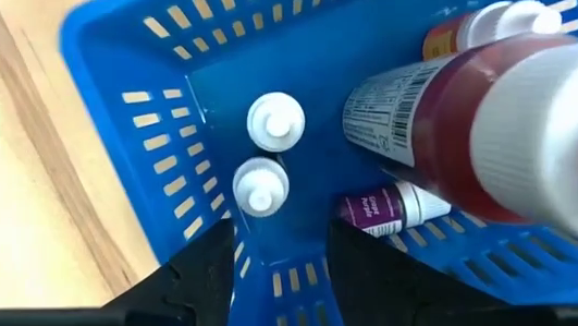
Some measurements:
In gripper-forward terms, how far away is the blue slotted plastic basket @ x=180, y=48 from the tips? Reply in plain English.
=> About 1.1 inches along the axis.
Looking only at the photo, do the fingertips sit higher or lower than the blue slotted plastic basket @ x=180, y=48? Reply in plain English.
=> The fingertips are lower in the photo.
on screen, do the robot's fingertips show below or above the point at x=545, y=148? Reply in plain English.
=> The robot's fingertips appear below the point at x=545, y=148 in the image.
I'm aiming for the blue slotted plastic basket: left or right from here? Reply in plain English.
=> It's left for the blue slotted plastic basket.
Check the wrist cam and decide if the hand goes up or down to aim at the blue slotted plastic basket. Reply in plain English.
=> Go up.
